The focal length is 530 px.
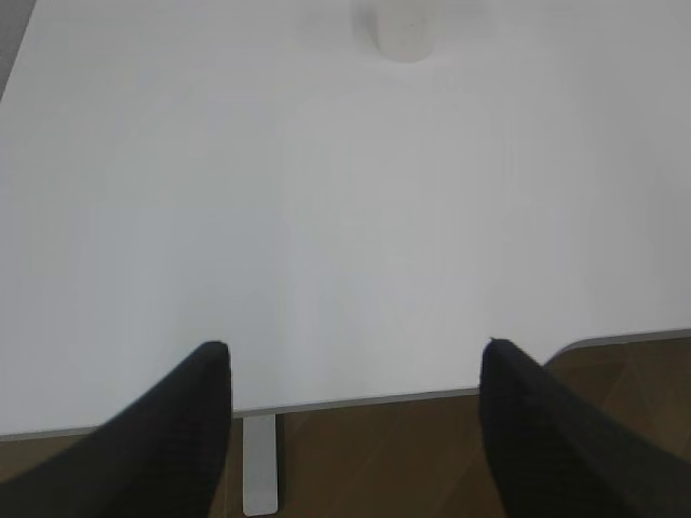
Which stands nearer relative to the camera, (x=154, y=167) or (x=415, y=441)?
(x=154, y=167)

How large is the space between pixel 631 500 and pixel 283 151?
1.316 ft

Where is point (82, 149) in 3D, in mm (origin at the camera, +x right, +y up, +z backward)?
(-222, 78, -453)

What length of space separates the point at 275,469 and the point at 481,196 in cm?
77.7

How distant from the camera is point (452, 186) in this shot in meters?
0.42

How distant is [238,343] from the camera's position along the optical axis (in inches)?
14.14

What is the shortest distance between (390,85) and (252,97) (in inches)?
4.92

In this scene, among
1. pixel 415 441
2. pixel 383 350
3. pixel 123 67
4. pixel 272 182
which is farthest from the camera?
pixel 415 441

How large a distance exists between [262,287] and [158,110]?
206 millimetres

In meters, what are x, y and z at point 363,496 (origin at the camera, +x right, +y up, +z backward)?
(0.033, -0.474, -0.991)

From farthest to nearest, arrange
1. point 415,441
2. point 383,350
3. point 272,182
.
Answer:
point 415,441 → point 272,182 → point 383,350

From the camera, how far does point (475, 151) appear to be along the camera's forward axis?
17.24 inches

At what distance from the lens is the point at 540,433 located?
0.09 meters

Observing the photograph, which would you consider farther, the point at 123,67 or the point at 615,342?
the point at 123,67

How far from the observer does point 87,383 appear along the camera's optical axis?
1.145ft

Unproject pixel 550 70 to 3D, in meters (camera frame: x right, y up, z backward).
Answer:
(0.185, 0.154, -0.484)

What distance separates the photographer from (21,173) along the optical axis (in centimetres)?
44.2

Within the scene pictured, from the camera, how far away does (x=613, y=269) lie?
377mm

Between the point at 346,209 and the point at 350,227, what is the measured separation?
1.6 cm

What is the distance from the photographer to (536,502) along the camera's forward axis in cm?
9.3

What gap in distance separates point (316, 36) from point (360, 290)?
277mm

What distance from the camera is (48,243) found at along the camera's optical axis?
1.332 feet

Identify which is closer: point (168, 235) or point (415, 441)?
point (168, 235)
